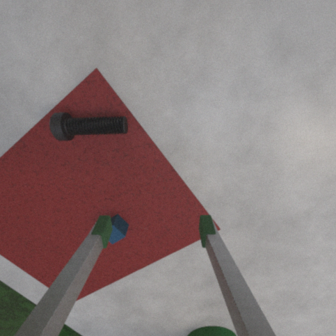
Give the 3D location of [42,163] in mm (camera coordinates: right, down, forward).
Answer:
(-131, -4, 211)

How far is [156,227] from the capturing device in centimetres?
24.2

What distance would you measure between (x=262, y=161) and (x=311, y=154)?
0.05 m

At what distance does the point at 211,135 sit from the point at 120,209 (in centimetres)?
13.2

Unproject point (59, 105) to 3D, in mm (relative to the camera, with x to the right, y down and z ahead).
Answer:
(-99, -57, 186)

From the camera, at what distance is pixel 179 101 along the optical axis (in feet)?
0.60

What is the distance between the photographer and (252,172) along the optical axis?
211mm

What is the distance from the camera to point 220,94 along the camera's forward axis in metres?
0.18

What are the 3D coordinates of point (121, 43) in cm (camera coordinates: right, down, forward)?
(-3.8, -10.1, 16.6)

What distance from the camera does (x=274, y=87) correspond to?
0.580 ft

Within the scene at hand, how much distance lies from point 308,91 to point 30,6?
236 millimetres

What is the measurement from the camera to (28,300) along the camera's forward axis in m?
1.60

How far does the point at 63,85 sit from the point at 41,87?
2.0 cm

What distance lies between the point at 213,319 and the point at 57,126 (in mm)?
360

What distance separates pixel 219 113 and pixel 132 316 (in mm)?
341

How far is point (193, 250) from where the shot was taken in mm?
259

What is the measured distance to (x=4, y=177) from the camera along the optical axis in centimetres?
21.9

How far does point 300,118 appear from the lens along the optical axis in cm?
18.7
